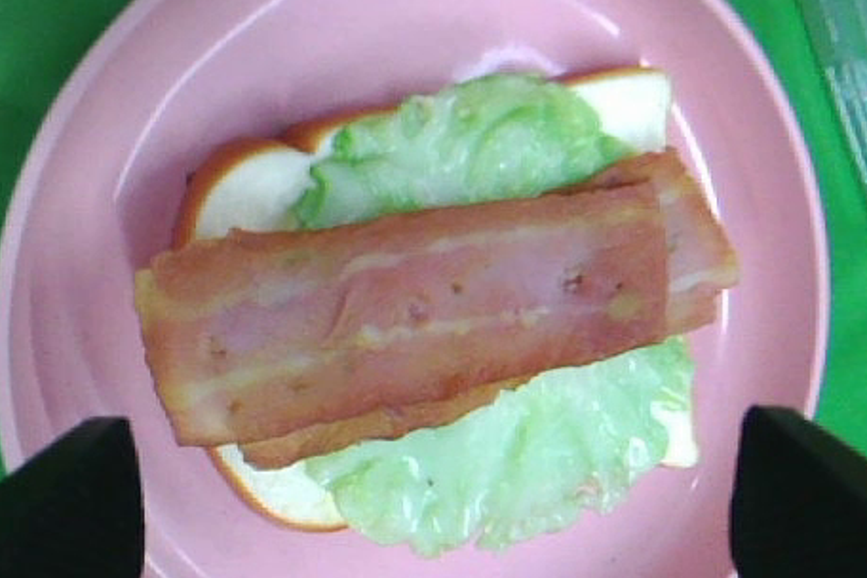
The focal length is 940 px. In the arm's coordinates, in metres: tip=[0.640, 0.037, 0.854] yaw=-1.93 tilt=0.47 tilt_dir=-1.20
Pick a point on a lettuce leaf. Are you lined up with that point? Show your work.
Lettuce leaf: at (478, 151)
Going straight down, the gripper lands at: (283, 353)
Error right in the image ≈ 0.047 m
Error up in the image ≈ 0.045 m
Image right, in the arm's axes = (cos(yaw), sin(yaw)) = (cos(-1.93), sin(-1.93)) = (-0.352, -0.936)
Image up, in the arm's axes = (-sin(yaw), cos(yaw)) = (0.936, -0.352)
Move = error right × image right + error up × image up = 0.047 × (-0.352, -0.936) + 0.045 × (0.936, -0.352) = (0.026, -0.060) m
Goal = tip + move = (0.640, 0.037) + (0.026, -0.060) = (0.666, -0.023) m
Distance to move = √(0.026² + (-0.060)²) = 0.065 m
Lined up (within 0.02 m)? 0.065 ≥ 0.02, so no
